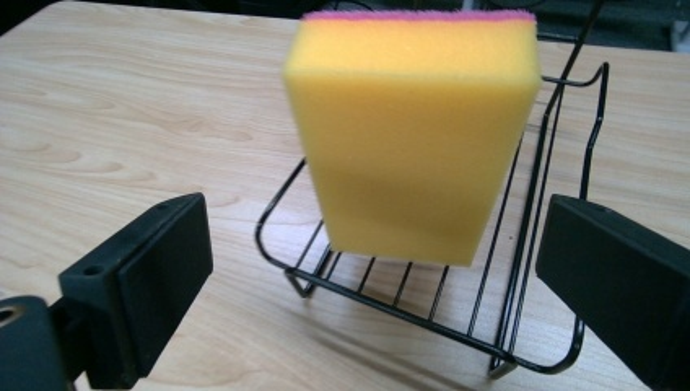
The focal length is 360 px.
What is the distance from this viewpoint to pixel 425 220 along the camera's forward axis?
5.59 inches

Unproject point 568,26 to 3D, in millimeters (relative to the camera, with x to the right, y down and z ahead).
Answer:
(896, -672, 1401)

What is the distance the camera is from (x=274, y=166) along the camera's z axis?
0.272m

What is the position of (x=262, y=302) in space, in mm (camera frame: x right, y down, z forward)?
(-49, 64, 210)

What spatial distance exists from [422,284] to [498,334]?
0.152 ft

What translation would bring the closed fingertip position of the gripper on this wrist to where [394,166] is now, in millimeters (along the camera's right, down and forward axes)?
(8, -16, 8)

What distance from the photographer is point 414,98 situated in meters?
0.098

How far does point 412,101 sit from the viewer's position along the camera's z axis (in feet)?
0.323

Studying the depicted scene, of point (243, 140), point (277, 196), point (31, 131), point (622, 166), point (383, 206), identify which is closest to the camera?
point (383, 206)

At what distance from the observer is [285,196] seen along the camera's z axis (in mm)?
254

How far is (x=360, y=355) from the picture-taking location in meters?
0.186

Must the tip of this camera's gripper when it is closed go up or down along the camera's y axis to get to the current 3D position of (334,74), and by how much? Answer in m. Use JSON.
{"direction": "up", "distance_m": 0.040}

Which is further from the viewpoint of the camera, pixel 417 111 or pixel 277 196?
pixel 277 196

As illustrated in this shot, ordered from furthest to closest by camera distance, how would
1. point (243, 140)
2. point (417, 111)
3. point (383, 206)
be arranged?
point (243, 140) > point (383, 206) > point (417, 111)

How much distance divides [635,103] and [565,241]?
25.3cm

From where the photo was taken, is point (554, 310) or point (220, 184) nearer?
point (554, 310)

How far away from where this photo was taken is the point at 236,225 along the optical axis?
0.804 ft

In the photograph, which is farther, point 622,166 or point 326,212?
point 622,166

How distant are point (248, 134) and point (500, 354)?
242 mm

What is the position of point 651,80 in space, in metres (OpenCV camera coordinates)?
(0.240, -0.090, 0.275)

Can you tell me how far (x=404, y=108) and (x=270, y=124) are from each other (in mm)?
218

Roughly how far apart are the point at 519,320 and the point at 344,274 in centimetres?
9.9

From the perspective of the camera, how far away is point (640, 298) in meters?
0.068

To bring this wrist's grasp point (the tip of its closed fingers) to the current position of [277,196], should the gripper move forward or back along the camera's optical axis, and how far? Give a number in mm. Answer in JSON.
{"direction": "forward", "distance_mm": 68}

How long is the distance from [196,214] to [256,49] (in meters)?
0.331

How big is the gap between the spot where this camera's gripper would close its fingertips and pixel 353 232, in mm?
49

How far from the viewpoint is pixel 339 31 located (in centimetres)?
10.5
